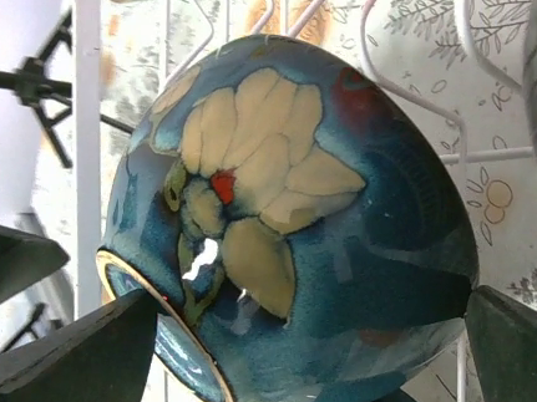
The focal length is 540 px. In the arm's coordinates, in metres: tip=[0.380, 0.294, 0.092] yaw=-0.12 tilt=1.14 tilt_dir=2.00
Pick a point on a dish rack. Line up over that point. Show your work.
Dish rack: at (462, 158)
Going straight down, the gripper lands at: (312, 296)
Offset right in the image ≈ -0.010 m (measured parallel to the ground, though from here the point appears right of the landing spot)
Offset up in the image ≈ 0.047 m
Image right, in the arm's axes = (cos(yaw), sin(yaw)) = (cos(-0.12), sin(-0.12)) = (0.993, -0.120)
Image up, in the arm's axes = (-sin(yaw), cos(yaw)) = (0.120, 0.993)
Move = offset right × image right + offset up × image up = -0.010 × (0.993, -0.120) + 0.047 × (0.120, 0.993) = (-0.004, 0.048) m
Target = tip + move = (0.380, 0.294) + (-0.004, 0.048) = (0.376, 0.342) m
Length of the move = √((-0.004)² + 0.048²) = 0.048 m
Lined up before moving (within 0.02 m)? 0.048 ≥ 0.02, so no
